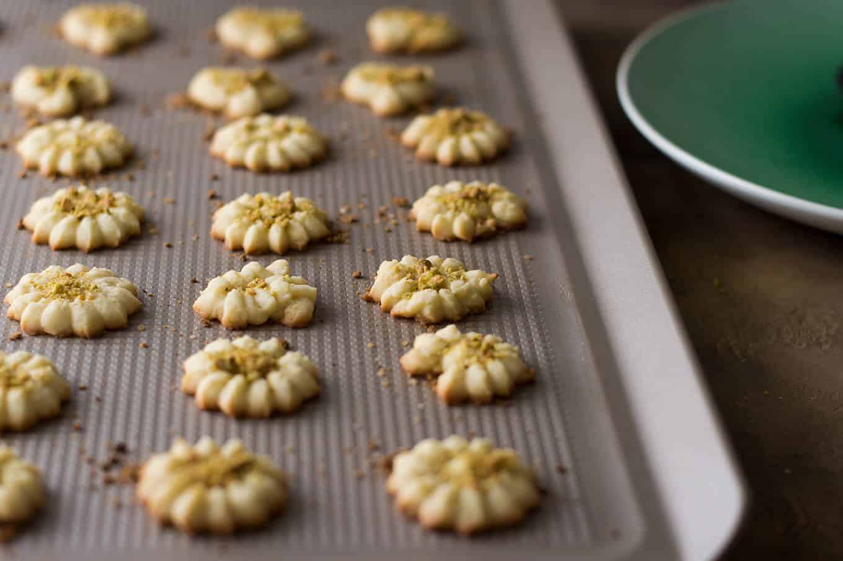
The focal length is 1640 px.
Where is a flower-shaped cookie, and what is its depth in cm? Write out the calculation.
Location: (212, 487)
Edge pixels: (137, 483), (286, 490)
Apparent size = √((286 − 137)² + (490 − 483)²) = 149 px
True size ≈ 4.2 cm
Depth = focal length × true size ÷ apparent size = 1640 × 4.2 ÷ 149 = 46.2 cm
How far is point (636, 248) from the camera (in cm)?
56.4
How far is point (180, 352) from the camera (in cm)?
53.2
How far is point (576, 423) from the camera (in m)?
0.506
